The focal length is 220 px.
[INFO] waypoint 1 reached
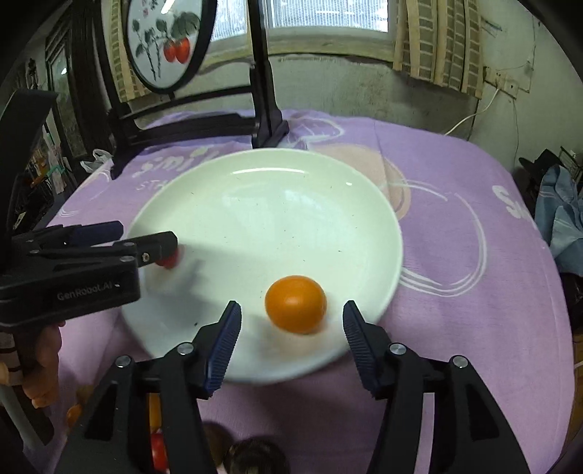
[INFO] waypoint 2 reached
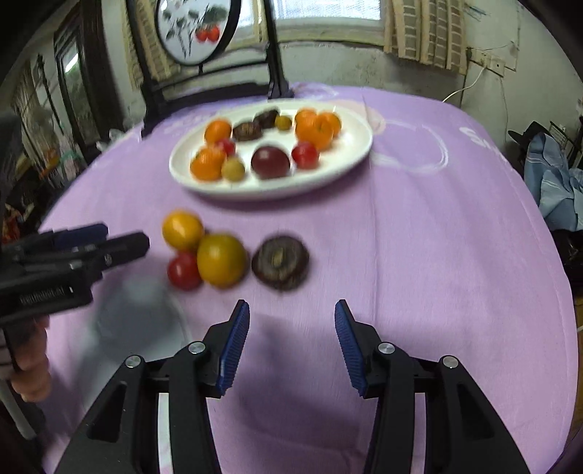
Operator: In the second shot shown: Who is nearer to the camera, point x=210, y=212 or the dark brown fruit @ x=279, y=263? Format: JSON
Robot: {"value": "dark brown fruit @ x=279, y=263"}
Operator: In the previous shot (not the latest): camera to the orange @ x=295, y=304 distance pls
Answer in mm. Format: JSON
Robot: {"value_mm": 128}
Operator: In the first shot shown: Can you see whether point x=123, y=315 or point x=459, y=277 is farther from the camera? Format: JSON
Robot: {"value": "point x=459, y=277"}
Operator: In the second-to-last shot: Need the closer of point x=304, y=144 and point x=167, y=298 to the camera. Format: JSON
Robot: {"value": "point x=167, y=298"}
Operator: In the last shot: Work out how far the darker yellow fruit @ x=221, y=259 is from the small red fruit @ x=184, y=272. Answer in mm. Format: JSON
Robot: {"value_mm": 34}
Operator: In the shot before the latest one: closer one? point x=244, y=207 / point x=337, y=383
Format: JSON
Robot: {"value": "point x=337, y=383"}
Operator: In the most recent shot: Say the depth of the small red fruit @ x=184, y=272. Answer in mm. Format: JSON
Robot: {"value_mm": 153}
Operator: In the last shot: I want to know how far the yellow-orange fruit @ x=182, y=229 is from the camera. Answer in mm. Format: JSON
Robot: {"value_mm": 164}
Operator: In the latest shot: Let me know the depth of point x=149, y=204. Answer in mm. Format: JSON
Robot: {"value_mm": 237}
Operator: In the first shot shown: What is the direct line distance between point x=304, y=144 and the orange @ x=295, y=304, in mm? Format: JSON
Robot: {"value_mm": 268}
